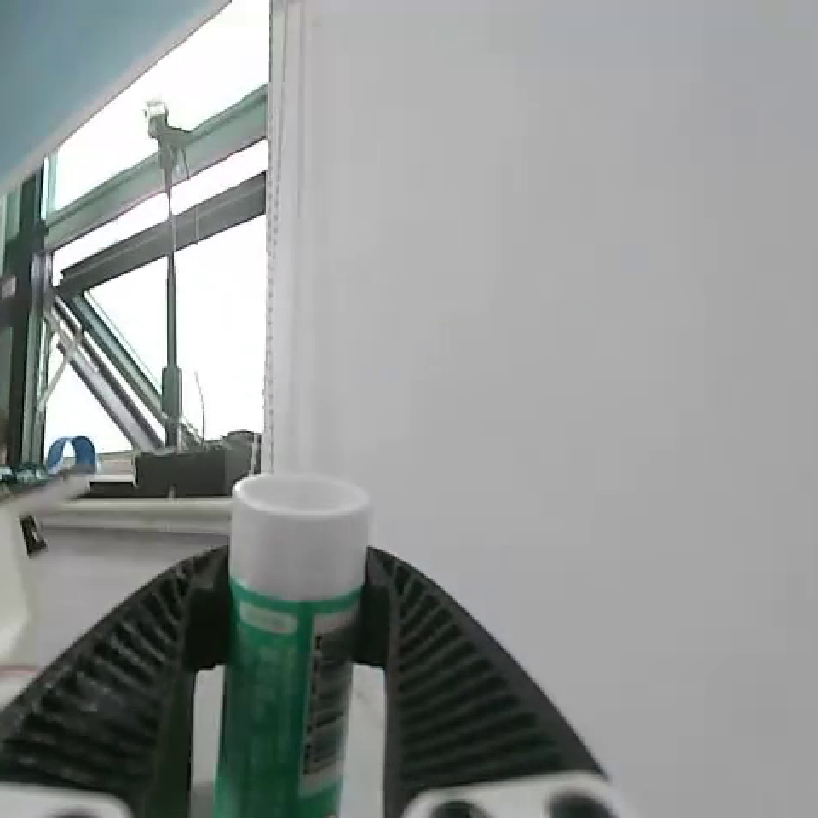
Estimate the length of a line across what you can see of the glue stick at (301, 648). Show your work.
Actual span ~ 1.8 cm
Endpoints: (231, 644), (351, 651)
Apparent span = sqrt((351 - 231)**2 + (651 - 644)**2) = 120 px
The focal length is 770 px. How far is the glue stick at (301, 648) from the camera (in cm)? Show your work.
Depth = focal length * actual span / apparent span = 770 * 1.8 / 120 = 11.6 cm
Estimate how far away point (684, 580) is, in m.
0.45
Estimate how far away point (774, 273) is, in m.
0.43
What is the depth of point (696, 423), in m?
0.45
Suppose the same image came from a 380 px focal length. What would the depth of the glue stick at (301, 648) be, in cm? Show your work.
Depth = focal length * actual span / apparent span = 380 * 1.8 / 120 = 5.7 cm
